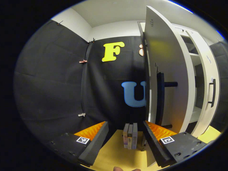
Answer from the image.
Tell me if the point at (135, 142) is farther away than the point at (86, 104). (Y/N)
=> N
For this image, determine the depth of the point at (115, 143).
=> approx. 533 mm
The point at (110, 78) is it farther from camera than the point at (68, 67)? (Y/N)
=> Y
